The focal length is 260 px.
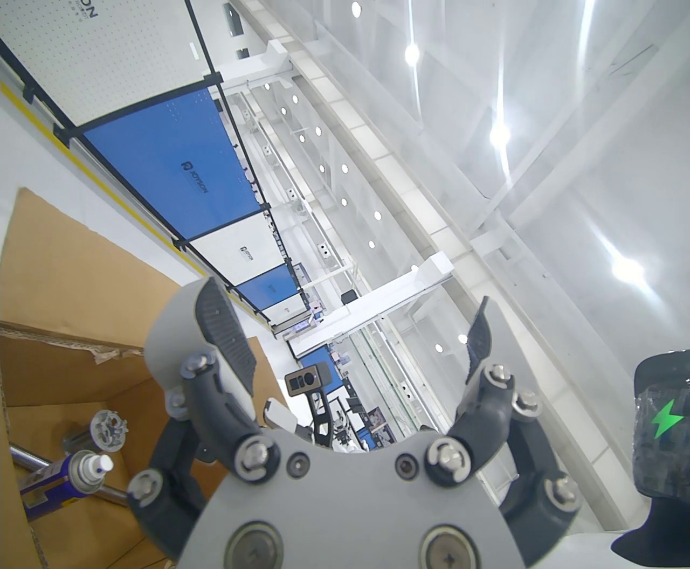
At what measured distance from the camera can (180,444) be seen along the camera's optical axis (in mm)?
72

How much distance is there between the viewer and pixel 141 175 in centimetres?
200.2

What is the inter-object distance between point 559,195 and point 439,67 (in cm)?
287.2

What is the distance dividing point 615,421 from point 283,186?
365.99 inches

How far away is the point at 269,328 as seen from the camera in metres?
5.516

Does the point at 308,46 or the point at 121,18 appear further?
the point at 308,46

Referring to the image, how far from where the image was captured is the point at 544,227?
395.2 centimetres

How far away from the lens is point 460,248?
522.1 cm

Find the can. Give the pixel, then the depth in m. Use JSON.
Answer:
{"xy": [81, 470], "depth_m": 0.221}

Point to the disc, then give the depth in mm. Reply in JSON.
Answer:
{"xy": [109, 428], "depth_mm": 322}

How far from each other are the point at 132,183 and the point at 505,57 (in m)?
4.706

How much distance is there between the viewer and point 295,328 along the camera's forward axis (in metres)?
6.340

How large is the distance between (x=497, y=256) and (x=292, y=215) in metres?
5.463

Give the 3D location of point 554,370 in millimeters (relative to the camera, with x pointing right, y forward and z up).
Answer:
(3773, 4645, -1628)

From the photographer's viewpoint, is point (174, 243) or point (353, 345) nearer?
point (174, 243)

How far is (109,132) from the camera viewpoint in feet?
5.496

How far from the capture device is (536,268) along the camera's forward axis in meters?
4.302

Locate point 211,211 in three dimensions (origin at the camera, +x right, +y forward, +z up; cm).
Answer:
(-144.1, 258.4, 74.3)

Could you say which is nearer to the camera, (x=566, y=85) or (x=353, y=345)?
(x=566, y=85)
